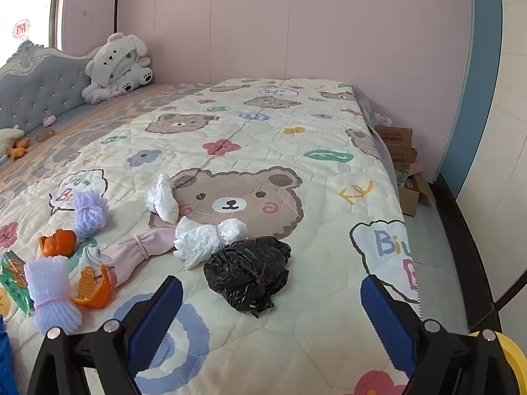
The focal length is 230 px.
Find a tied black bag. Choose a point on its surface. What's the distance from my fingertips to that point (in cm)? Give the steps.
Where the fingertips would meet: at (275, 276), depth ≈ 12.9 cm
Tied black bag: at (249, 271), depth ≈ 16.9 cm
Forward = object depth − fingertip depth = 16.9 − 12.9 = 4.0 cm
Right of the fingertips ≈ -1.9 cm
Down from the fingertips ≈ 0.7 cm
Total distance = √(forward² + right² + down²) = √(4.0² + (-1.9)² + 0.7²) = 4.5 cm
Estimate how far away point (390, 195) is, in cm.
37.1
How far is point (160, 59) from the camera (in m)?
1.519
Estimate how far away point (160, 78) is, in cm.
163.7
